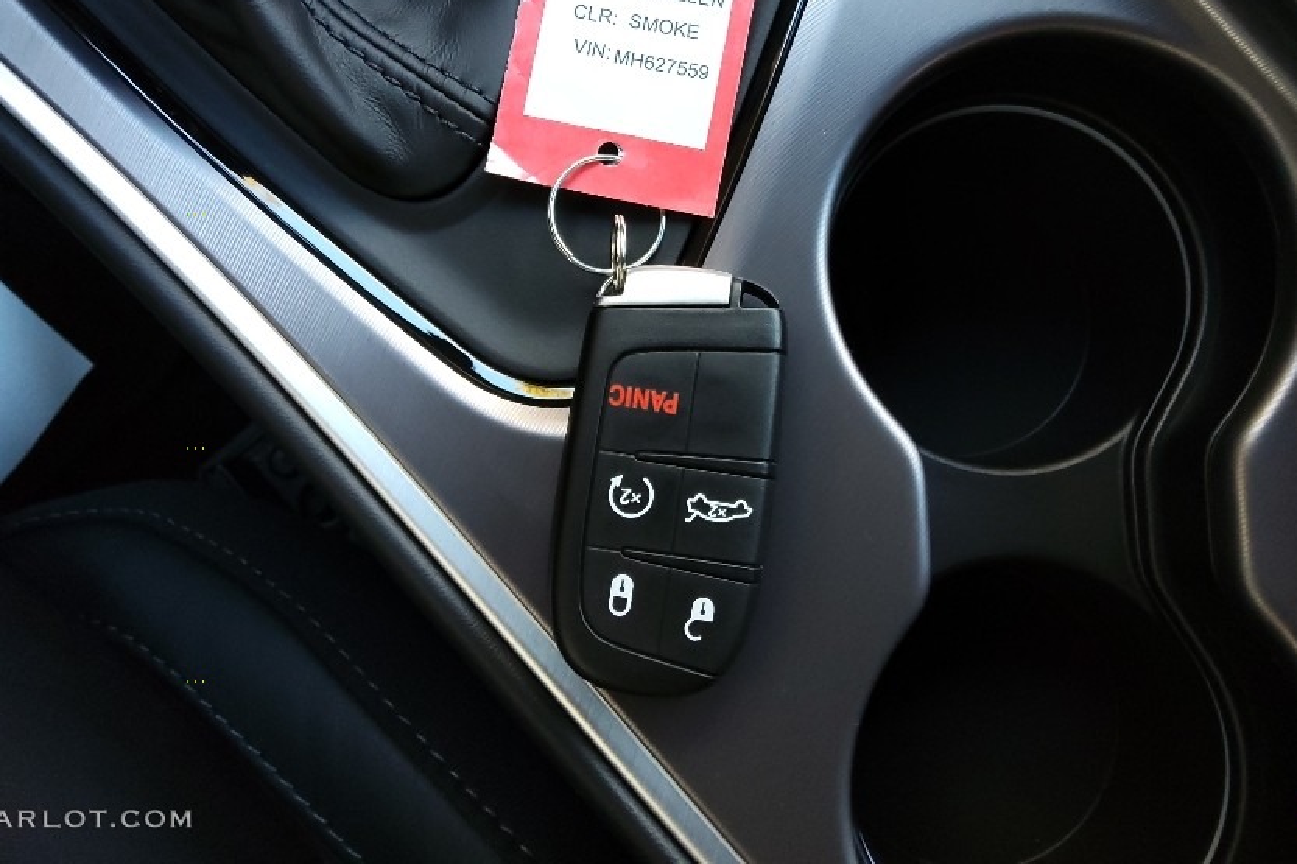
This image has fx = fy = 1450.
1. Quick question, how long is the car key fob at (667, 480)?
Roughly 7.5 centimeters.
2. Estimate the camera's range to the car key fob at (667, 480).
Roughly 25.5 centimeters.
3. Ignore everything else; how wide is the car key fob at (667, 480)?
Roughly 3.6 centimeters.
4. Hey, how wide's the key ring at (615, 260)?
Roughly 2.2 centimeters.
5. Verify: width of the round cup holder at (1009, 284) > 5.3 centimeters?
Yes.
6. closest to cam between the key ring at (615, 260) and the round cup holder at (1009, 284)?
The key ring.
